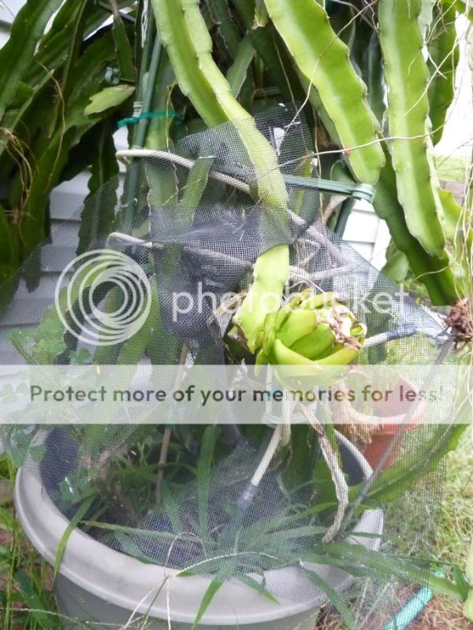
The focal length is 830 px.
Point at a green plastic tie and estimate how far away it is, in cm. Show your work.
Location: (148, 116)
Edge pixels: (117, 123), (180, 114)
Size in pixels = √((180 − 117)² + (123 − 114)²) = 64 px
Physical size ≈ 8.4 cm
Distance from the camera = focal length × physical size / size in pixels = 830 × 8.4 / 64 = 108.9 cm
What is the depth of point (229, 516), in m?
1.040
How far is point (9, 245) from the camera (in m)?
1.425
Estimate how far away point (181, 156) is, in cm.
99.1
